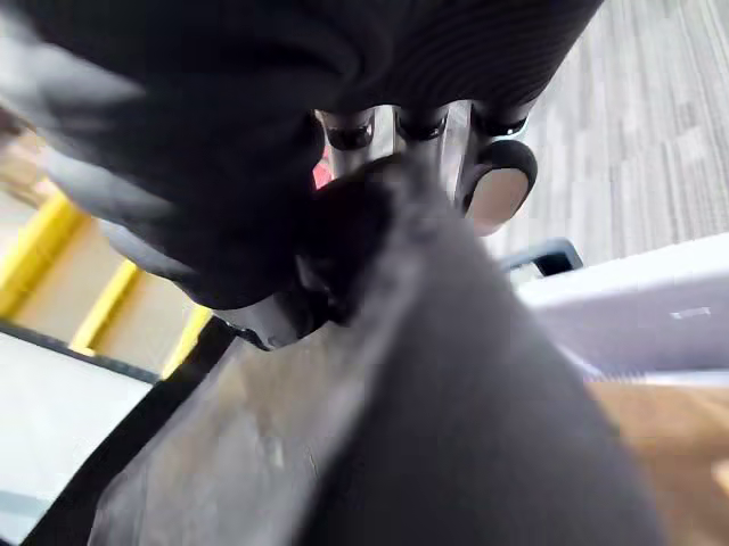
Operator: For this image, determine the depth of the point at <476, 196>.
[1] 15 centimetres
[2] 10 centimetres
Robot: 2
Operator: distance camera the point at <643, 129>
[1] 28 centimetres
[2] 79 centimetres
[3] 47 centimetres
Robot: 2
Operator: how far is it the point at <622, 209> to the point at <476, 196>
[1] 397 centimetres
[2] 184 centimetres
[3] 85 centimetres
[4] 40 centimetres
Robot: 3
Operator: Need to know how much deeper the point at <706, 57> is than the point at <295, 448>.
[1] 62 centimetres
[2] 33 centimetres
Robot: 1
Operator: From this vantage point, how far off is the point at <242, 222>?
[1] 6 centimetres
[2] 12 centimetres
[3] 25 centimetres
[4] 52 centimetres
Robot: 1
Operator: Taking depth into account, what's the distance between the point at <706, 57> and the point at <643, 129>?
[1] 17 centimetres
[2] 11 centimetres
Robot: 1
